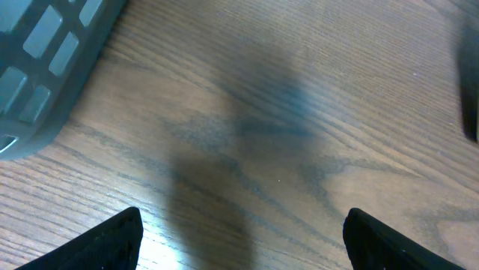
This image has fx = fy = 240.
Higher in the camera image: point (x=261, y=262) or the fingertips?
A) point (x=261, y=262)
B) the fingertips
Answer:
B)
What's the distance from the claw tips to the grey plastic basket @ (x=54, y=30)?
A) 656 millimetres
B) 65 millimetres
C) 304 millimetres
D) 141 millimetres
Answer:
D)
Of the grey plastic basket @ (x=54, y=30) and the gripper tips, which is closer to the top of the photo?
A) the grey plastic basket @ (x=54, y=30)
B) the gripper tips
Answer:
A)
